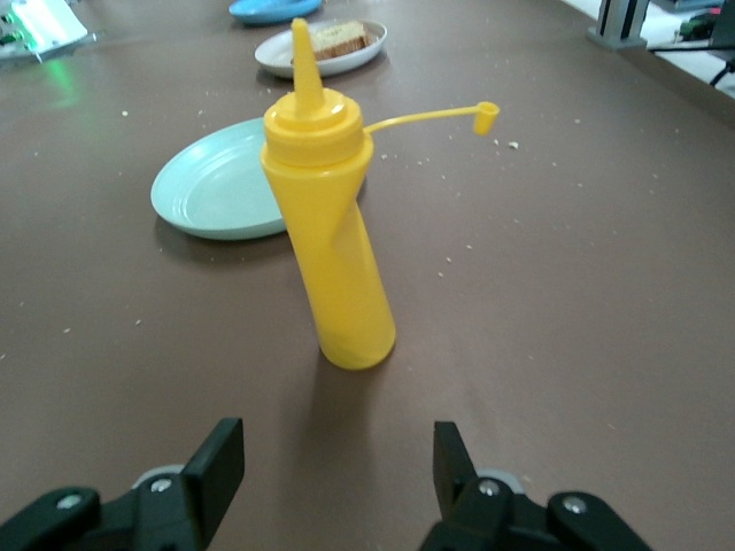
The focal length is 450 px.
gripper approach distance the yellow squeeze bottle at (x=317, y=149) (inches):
0.5
